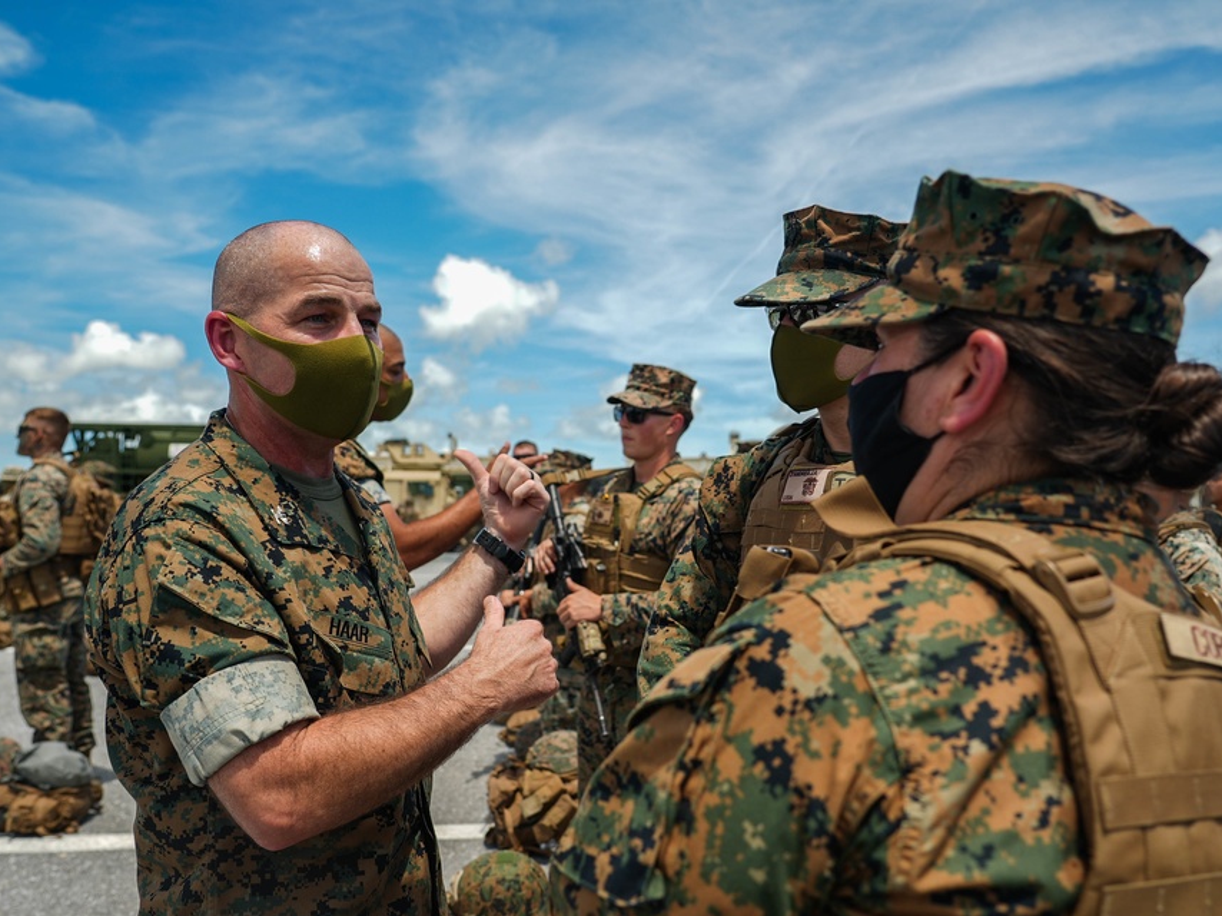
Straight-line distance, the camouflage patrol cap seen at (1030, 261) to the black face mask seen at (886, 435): 15.8 centimetres.
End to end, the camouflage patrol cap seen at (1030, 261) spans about 28.4 centimetres.
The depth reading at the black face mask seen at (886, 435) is 90.5 centimetres.
